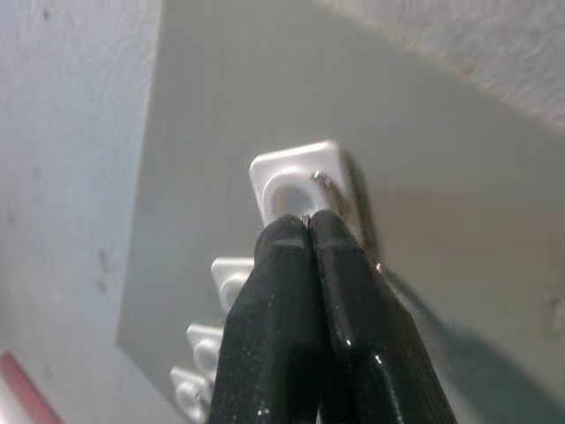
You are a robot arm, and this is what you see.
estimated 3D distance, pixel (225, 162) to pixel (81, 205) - 0.17 m.
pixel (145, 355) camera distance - 0.28 m.
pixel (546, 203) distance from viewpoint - 0.10 m.
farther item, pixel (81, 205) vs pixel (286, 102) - Pixel (81, 205).
